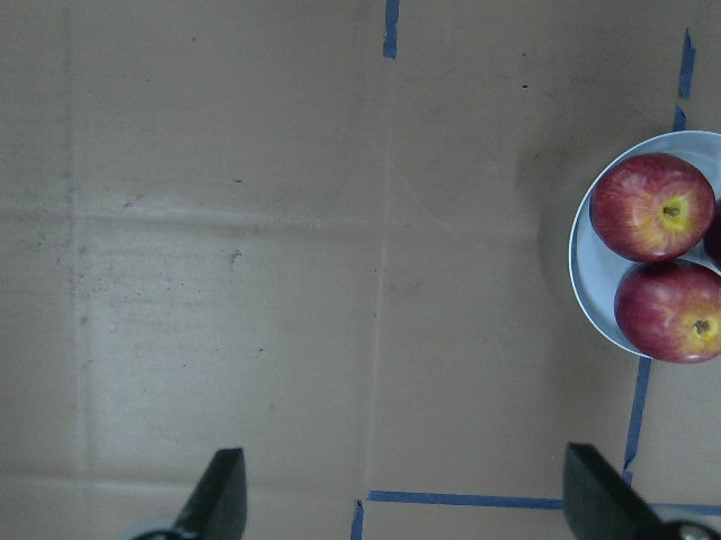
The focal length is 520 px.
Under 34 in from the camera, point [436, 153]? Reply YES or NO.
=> YES.
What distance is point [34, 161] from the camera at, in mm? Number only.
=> 414
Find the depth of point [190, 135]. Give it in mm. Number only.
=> 412
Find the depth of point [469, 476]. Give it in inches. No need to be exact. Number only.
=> 18
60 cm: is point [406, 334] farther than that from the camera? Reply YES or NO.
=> NO.
